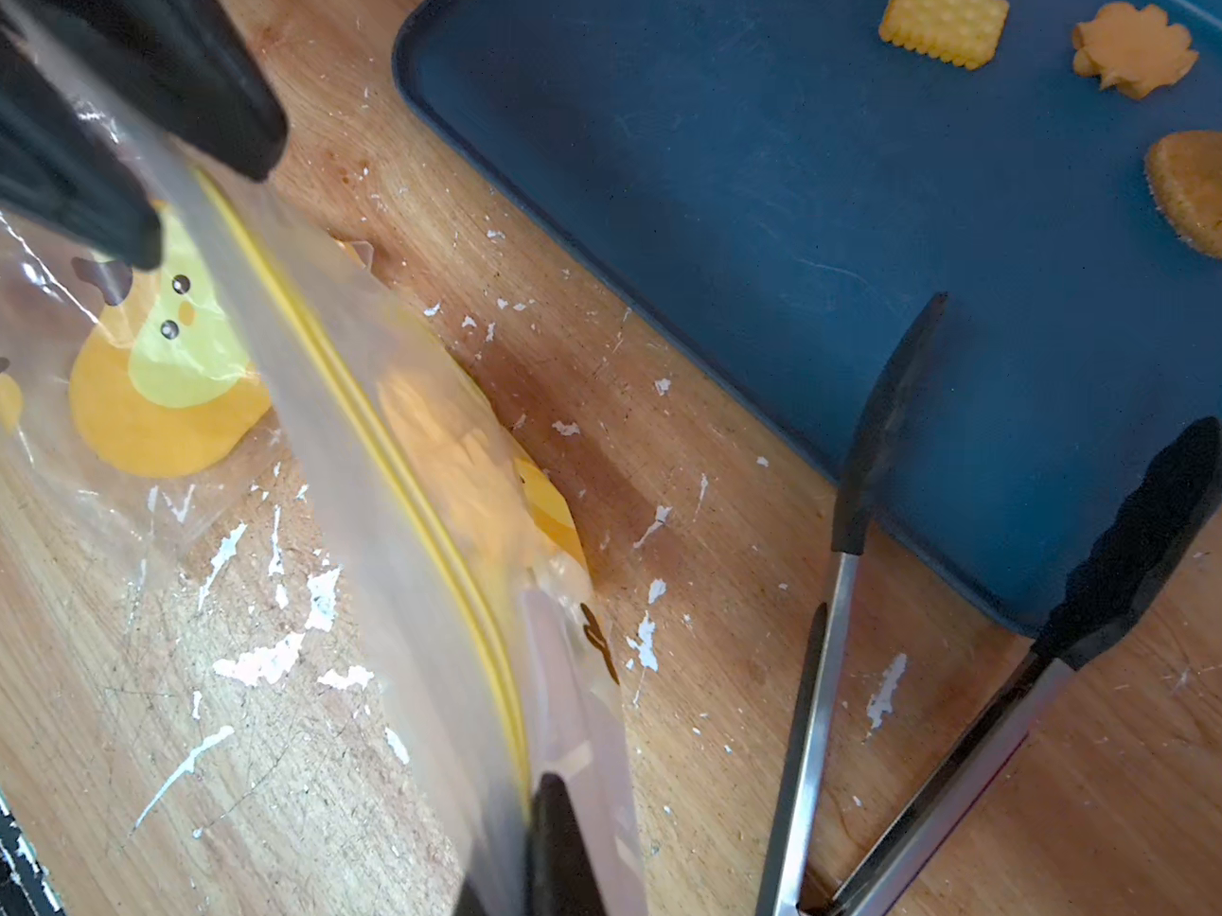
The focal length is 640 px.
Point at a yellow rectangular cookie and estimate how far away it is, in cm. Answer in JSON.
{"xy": [943, 21], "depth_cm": 28.3}
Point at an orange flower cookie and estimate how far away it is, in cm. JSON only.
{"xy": [1132, 48], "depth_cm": 27.2}
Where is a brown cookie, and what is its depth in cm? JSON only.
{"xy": [1221, 178], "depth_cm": 25.5}
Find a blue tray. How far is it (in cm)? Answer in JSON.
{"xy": [779, 174], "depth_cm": 28.6}
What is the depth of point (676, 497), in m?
0.264
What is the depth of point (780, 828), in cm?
22.2
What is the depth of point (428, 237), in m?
0.300
